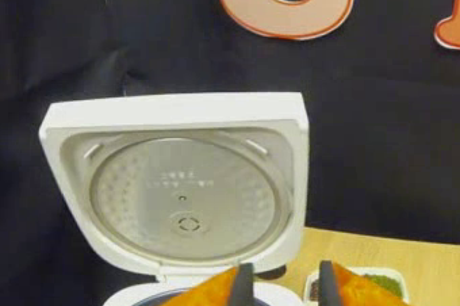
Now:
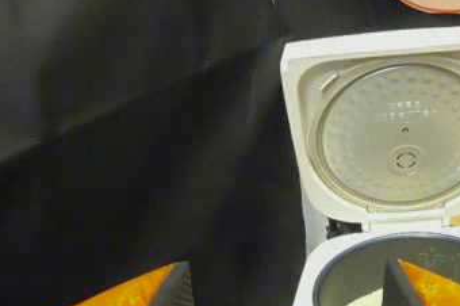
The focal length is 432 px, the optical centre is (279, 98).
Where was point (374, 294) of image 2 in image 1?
out of view
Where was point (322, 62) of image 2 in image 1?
[84, 132]
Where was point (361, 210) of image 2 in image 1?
[153, 264]
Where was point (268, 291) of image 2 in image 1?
out of view
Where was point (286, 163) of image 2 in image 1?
hidden
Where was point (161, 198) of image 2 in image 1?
out of view
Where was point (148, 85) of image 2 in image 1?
out of view
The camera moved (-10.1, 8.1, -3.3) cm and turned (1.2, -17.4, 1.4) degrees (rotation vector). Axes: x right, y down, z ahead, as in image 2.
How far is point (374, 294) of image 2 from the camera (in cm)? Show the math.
Same point in image 1: out of view, so can't triangulate
Depth by eye: about 49.1 cm
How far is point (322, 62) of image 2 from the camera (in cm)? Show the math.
Same point in image 1: (84, 132)
Lens distortion: too large to triangulate
Depth by eye: about 42.2 cm
